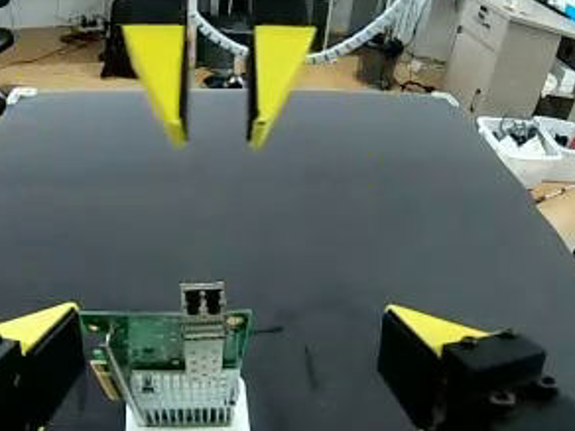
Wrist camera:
depth to point (30, 109): 47 cm
deeper object, point (562, 140) vs point (95, 309): point (562, 140)
point (447, 144) depth estimate: 53 cm
range to point (483, 211): 45 cm
